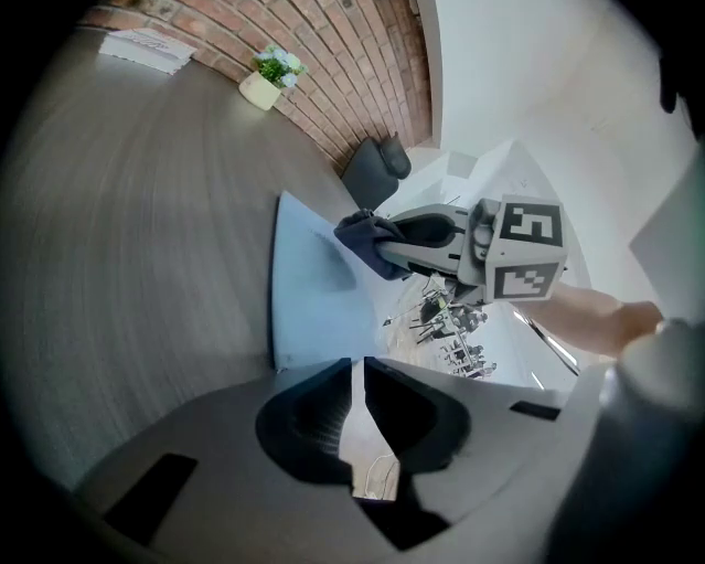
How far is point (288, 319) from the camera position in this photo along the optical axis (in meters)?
0.124

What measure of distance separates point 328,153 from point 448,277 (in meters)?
0.953

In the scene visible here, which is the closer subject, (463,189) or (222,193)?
(222,193)

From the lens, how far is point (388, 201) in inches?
50.91

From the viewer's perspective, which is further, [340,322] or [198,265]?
[340,322]

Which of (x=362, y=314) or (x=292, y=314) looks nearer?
(x=292, y=314)

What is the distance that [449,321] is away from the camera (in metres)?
3.055

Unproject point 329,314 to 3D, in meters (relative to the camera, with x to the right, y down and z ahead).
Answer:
(-0.023, 0.032, 0.166)

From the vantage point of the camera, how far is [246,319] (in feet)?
0.341

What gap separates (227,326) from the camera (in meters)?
0.091

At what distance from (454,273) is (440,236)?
0.065m

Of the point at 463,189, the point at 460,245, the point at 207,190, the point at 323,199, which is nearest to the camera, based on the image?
the point at 207,190

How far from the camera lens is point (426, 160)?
1.014 metres

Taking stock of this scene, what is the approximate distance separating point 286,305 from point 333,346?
5.8cm

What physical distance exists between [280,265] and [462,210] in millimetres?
214

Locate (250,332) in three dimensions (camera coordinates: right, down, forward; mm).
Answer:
(-69, 35, 102)

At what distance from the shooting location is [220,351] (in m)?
0.080

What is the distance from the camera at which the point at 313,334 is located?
0.137 m

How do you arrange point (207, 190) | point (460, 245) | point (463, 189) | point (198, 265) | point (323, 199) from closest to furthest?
point (198, 265) < point (207, 190) < point (460, 245) < point (323, 199) < point (463, 189)

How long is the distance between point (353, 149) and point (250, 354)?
110.1cm

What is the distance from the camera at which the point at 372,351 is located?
194 mm

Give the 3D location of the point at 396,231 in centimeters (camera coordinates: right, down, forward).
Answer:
(5.3, -6.1, 19.2)

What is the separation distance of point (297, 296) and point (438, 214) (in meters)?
0.184
